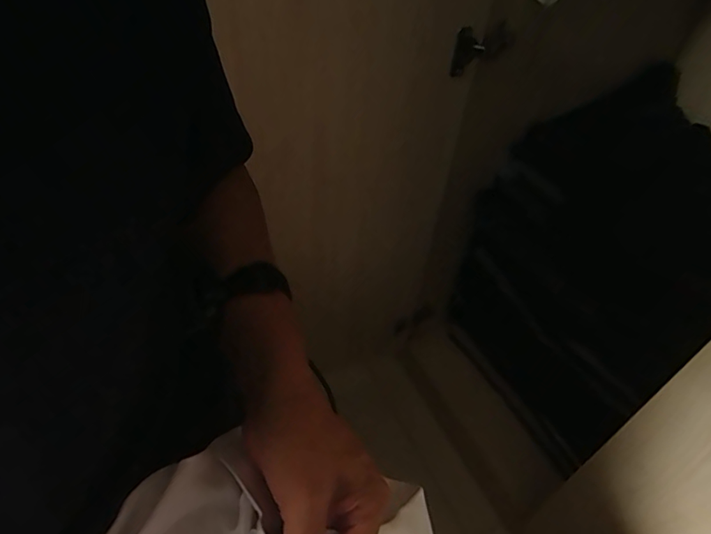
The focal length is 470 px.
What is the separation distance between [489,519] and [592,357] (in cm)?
43.0

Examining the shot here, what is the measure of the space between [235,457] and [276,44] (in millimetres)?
423

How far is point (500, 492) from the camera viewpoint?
2.954 feet

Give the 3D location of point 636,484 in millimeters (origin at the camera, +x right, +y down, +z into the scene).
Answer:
(341, 264, 572)

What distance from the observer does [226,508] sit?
0.313 meters

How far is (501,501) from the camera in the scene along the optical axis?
904 millimetres

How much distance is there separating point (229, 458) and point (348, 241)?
0.475 metres

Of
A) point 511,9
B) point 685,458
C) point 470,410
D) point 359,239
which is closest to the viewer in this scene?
point 685,458

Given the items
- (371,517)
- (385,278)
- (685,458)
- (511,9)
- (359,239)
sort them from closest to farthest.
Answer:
(371,517) < (685,458) < (511,9) < (359,239) < (385,278)

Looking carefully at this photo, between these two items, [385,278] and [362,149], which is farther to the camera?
[385,278]

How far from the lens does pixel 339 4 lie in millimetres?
515

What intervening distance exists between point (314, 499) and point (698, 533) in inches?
19.03

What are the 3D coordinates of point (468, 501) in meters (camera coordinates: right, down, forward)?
(0.232, 0.481, 0.964)

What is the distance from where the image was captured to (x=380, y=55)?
0.575 m

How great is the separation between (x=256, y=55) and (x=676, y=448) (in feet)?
2.056

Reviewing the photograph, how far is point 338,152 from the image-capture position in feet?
2.122

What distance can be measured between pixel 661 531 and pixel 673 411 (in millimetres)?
162

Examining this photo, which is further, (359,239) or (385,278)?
(385,278)

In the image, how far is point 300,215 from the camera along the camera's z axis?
0.691 meters

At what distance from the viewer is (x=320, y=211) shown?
701 mm

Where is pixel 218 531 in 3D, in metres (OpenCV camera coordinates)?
(-0.089, 0.172, 0.306)

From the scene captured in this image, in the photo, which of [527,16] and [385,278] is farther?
[385,278]

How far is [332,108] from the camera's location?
0.596 metres
